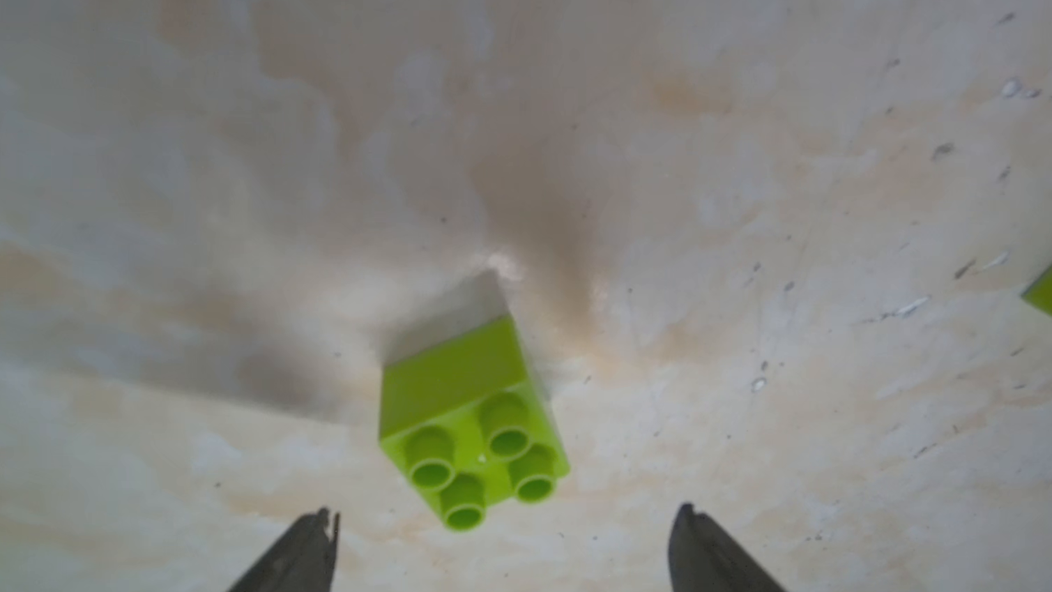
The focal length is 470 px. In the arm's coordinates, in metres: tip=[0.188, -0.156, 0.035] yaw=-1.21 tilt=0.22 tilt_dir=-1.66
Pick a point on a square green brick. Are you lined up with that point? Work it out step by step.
Square green brick: at (471, 436)
Spot straight below the gripper: (485, 505)
Error right in the picture ≈ -0.002 m
Error up in the picture ≈ 0.017 m
Picture right, in the arm's axes = (cos(yaw), sin(yaw)) = (cos(-1.21), sin(-1.21)) = (0.353, -0.936)
Picture up, in the arm's axes = (-sin(yaw), cos(yaw)) = (0.936, 0.353)
Move = error right * picture right + error up * picture up = -0.002 * (0.353, -0.936) + 0.017 * (0.936, 0.353) = (0.015, 0.008) m
New position = tip + move = (0.188, -0.156) + (0.015, 0.008) = (0.203, -0.148) m
Length of the move = sqrt(0.015^2 + 0.008^2) = 0.017 m
Lined up (within 0.02 m)? 0.017 < 0.02, so yes
